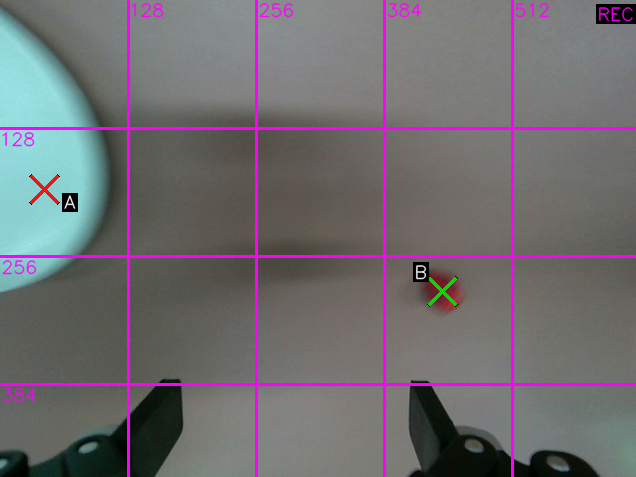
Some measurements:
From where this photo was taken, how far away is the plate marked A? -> 25.7 centimetres
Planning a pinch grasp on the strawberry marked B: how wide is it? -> 4.1 centimetres
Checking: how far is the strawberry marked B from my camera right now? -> 33.8 centimetres
